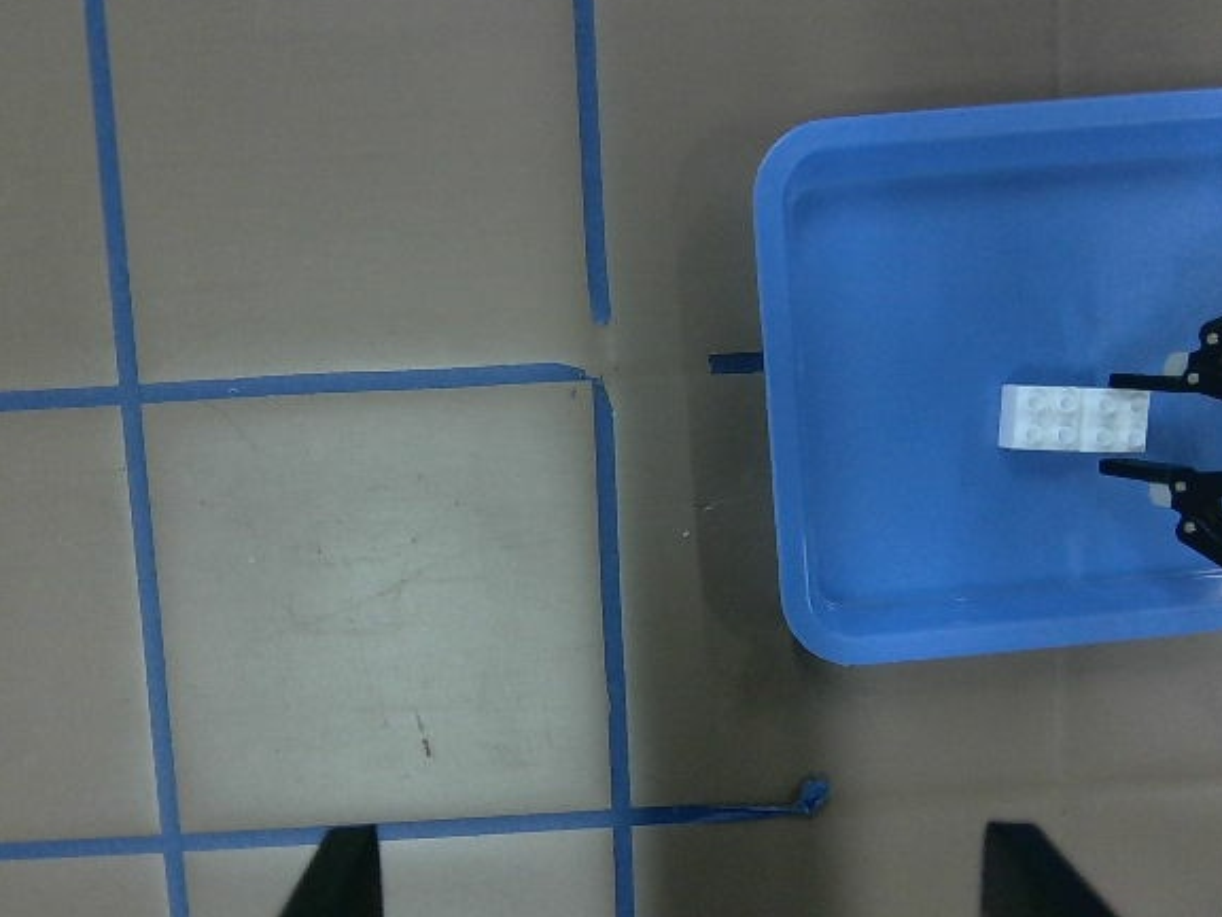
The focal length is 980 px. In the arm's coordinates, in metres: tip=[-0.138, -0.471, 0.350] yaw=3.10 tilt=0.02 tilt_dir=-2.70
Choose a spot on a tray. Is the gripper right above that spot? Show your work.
Tray: at (951, 253)
Spot straight below the gripper: (620, 526)
Error right in the image ~ 0.170 m
Error up in the image ~ 0.140 m
Image right, in the arm's axes = (cos(yaw), sin(yaw)) = (cos(3.10), sin(3.10)) = (-0.999, 0.042)
Image up, in the arm's axes = (-sin(yaw), cos(yaw)) = (-0.042, -0.999)
Move = error right * image right + error up * image up = 0.170 * (-0.999, 0.042) + 0.140 * (-0.042, -0.999) = (-0.176, -0.133) m
Goal = tip + move = (-0.138, -0.471) + (-0.176, -0.133) = (-0.314, -0.604) m
Length of the move = sqrt((-0.176)**2 + (-0.133)**2) = 0.221 m
Lined up (within 0.02 m)? 0.221 >= 0.02, so no
